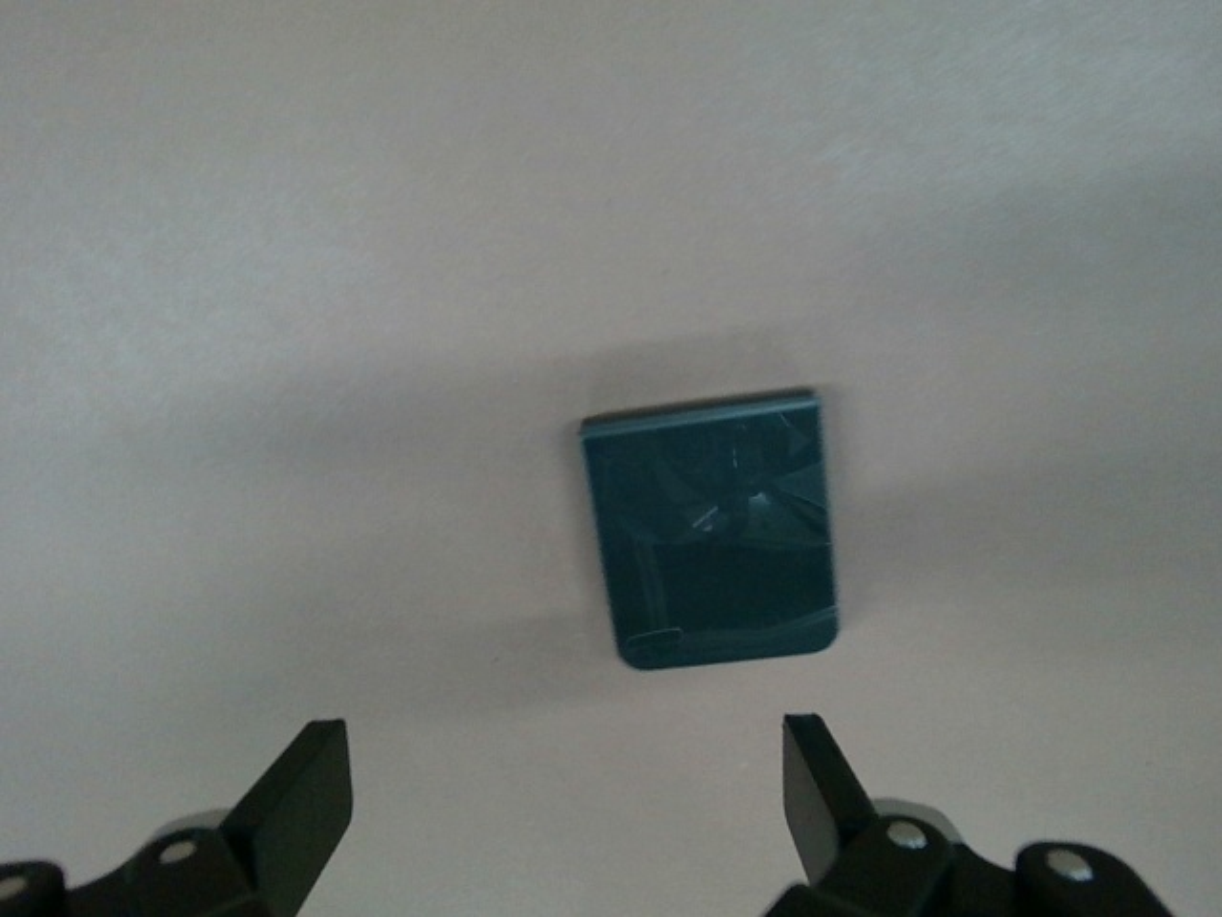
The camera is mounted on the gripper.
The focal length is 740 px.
<question>how wide would u say the small black rectangular phone is
I need it in metres. Tell me briefly.</question>
<answer>About 0.068 metres.</answer>
<question>Report the depth value at the small black rectangular phone. I need it in metres. Tell me briefly.</question>
<answer>Somewhere near 0.222 metres.</answer>
